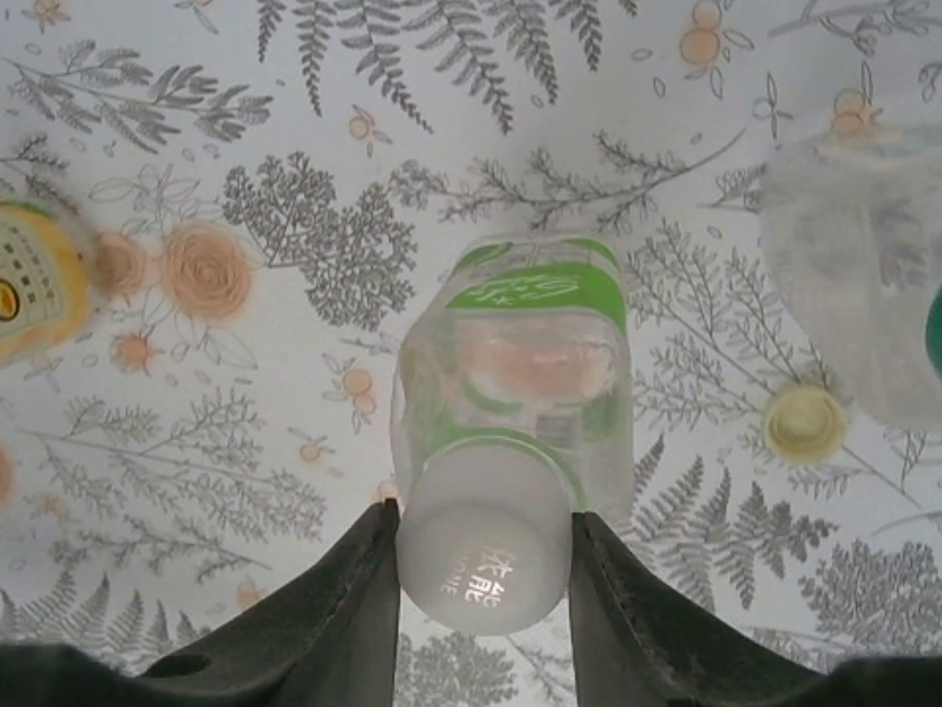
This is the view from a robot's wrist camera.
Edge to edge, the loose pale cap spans 31 millimeters.
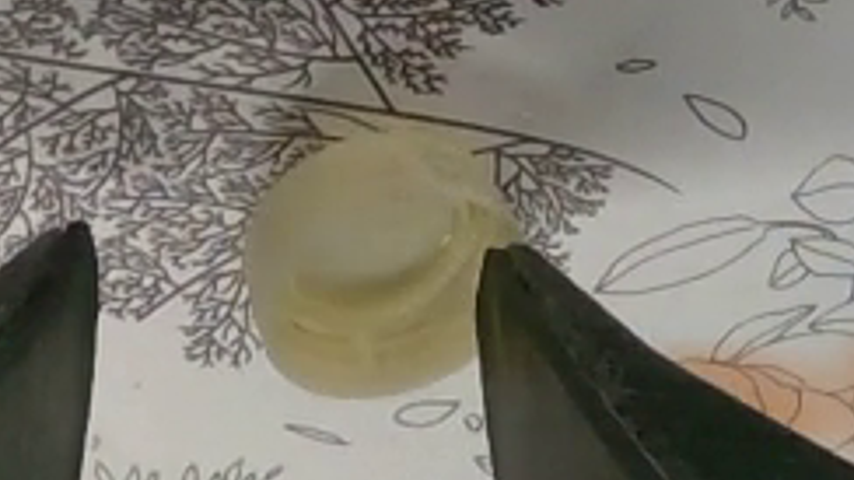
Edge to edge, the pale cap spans 34 millimeters.
